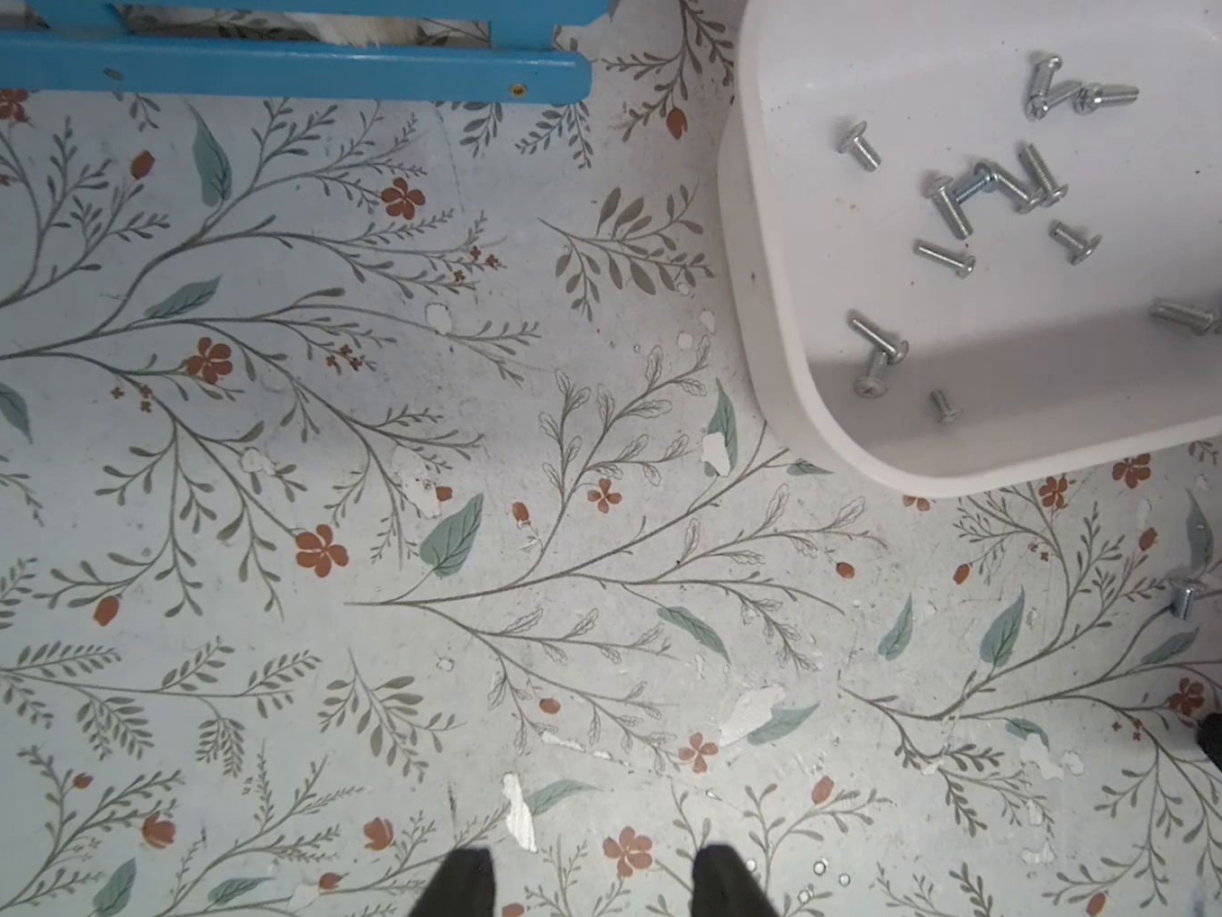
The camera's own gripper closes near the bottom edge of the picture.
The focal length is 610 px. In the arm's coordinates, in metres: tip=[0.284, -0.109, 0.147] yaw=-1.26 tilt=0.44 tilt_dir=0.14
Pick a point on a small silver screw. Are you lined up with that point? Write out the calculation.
Small silver screw: pixel (852, 144)
Where the gripper would land: (580, 662)
Offset right in the image ≈ 0.106 m
Offset up in the image ≈ 0.186 m
Image right, in the arm's axes = (cos(yaw), sin(yaw)) = (cos(-1.26), sin(-1.26)) = (0.306, -0.952)
Image up, in the arm's axes = (-sin(yaw), cos(yaw)) = (0.952, 0.306)
Move = offset right × image right + offset up × image up = 0.106 × (0.306, -0.952) + 0.186 × (0.952, 0.306) = (0.210, -0.044) m
Target = tip + move = (0.284, -0.109) + (0.210, -0.044) = (0.494, -0.153) m
Length of the move = √(0.210² + (-0.044)²) = 0.215 m
Lined up (within 0.02 m)? 0.215 ≥ 0.02, so no
